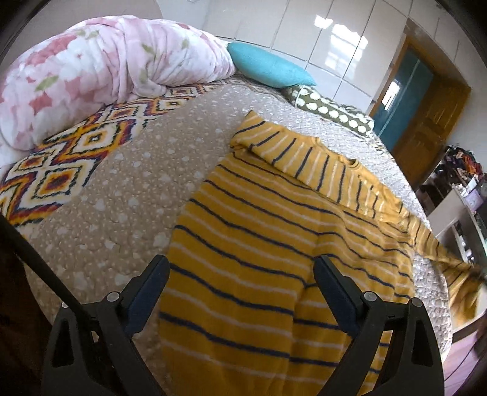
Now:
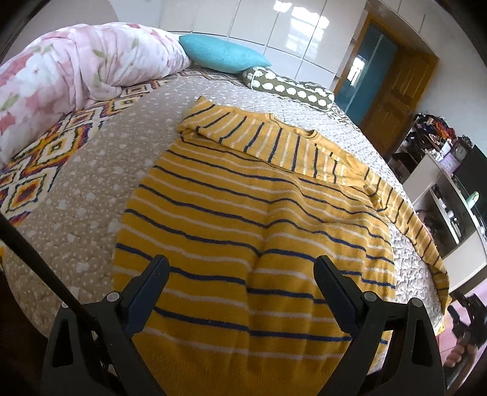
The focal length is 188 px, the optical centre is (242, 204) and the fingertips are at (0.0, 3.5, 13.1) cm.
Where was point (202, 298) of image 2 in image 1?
[253, 326]
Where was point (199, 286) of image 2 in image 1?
[251, 314]
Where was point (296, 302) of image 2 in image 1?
[334, 334]
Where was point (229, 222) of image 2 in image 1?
[280, 251]
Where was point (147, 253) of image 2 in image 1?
[201, 277]
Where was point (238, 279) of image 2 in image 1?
[287, 310]
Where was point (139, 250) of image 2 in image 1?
[193, 274]
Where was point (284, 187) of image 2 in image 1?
[331, 220]
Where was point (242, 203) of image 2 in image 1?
[292, 232]
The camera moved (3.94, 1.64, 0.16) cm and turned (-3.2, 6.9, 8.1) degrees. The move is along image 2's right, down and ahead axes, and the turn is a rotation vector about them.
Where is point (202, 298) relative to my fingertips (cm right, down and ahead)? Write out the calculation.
Same point in image 1: (253, 326)
Lens distortion: too large to triangulate
Estimated depth ≈ 14.0 cm
Right of the camera ≈ -3.3 cm
Down from the camera ≈ 7.8 cm
From the fingertips = (right, down, depth) - fingertips = (-3.3, 7.8, 14.0) - (0.0, 3.5, 13.1) = (-3.3, 4.3, 0.9) cm
Is that point where the fingertips would close? no
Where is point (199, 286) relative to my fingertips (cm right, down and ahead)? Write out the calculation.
Same point in image 1: (251, 314)
Lens distortion: too large to triangulate
Estimated depth ≈ 14.7 cm
Right of the camera ≈ -3.6 cm
Down from the camera ≈ 7.0 cm
From the fingertips = (right, down, depth) - fingertips = (-3.6, 7.0, 14.7) - (0.0, 3.5, 13.1) = (-3.6, 3.5, 1.6) cm
Is that point where the fingertips would close? no
